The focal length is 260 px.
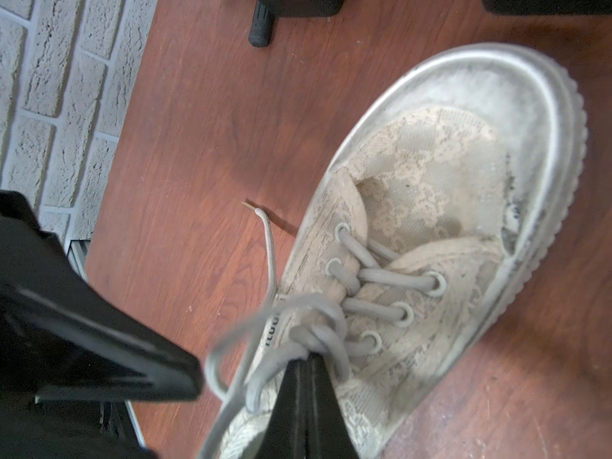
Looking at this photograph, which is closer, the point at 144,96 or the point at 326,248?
the point at 326,248

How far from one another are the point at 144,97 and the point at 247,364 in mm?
393

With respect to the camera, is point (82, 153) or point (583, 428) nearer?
point (583, 428)

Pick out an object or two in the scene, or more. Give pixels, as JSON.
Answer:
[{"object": "knot", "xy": [316, 331]}]

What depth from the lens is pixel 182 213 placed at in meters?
0.282

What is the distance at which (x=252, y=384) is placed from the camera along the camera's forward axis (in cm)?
9.6

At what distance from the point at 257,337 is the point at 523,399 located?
0.117 meters

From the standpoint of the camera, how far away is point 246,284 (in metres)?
0.214

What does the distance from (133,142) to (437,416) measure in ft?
1.480

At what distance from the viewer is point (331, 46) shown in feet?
0.586

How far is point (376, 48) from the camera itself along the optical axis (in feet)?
0.519

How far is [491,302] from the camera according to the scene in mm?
88

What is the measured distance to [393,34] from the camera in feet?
0.499

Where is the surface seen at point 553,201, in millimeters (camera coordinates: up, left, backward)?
(8, -77, -79)

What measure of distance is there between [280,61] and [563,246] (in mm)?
210

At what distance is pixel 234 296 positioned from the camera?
0.728 feet

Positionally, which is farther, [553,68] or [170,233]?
[170,233]

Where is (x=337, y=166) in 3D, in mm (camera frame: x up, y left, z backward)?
(28, -15, -123)
